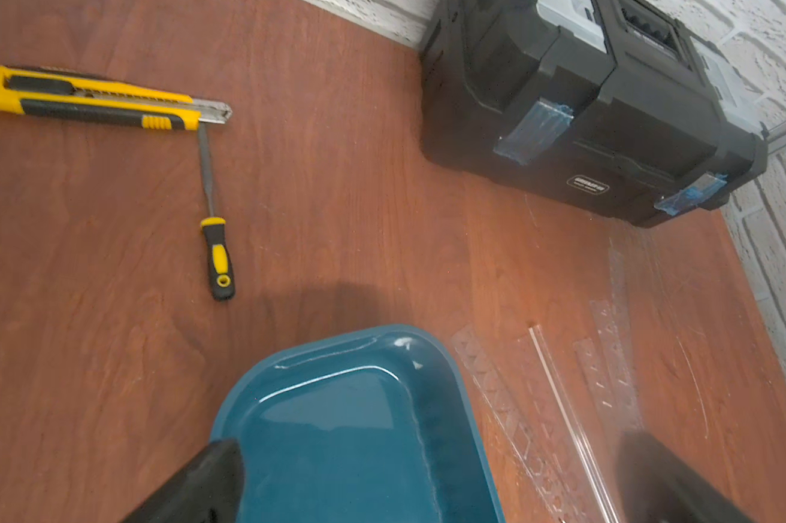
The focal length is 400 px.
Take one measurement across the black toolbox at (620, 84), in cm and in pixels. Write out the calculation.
True size ≈ 41.0 cm
Edge pixels: (428, 25), (765, 130)
Size in pixels = sqrt((765 - 428)^2 + (130 - 25)^2) = 353 px
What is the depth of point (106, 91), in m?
0.311
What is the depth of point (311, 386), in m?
0.302
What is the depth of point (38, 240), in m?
0.266
